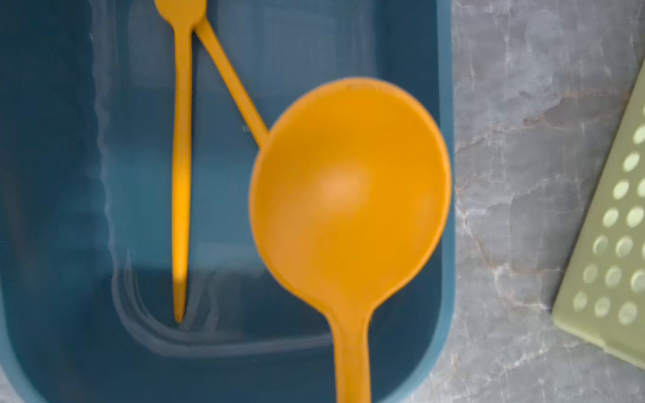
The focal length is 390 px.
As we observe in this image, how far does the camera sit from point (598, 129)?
227 millimetres

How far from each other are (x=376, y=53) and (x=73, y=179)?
0.152 metres

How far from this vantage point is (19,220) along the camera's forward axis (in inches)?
5.86

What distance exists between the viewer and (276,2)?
211 millimetres

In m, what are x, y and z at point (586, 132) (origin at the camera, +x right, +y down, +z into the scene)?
(0.154, -0.037, 0.226)

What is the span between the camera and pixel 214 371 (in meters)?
0.186

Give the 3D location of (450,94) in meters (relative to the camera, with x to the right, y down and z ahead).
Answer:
(0.049, -0.037, 0.152)

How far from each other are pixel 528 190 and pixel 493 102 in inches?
1.99

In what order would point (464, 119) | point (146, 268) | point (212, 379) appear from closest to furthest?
point (212, 379), point (146, 268), point (464, 119)

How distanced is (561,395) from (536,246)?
0.086 meters

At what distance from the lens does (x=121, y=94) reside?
0.203 meters

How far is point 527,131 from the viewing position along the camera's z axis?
224 mm

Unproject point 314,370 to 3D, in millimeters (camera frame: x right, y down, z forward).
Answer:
(-3, 76, 181)

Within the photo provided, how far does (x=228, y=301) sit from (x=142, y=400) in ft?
0.190

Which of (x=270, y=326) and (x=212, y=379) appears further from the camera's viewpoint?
(x=270, y=326)

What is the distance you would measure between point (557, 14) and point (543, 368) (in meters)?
0.191

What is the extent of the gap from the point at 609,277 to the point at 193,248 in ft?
0.682

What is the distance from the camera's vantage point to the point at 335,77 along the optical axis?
0.211 meters

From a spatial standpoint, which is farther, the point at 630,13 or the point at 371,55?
the point at 630,13

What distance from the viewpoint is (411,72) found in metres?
0.177

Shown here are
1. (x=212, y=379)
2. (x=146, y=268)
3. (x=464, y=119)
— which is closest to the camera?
(x=212, y=379)

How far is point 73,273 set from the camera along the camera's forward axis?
17.4cm

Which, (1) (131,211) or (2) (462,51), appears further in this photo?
(2) (462,51)
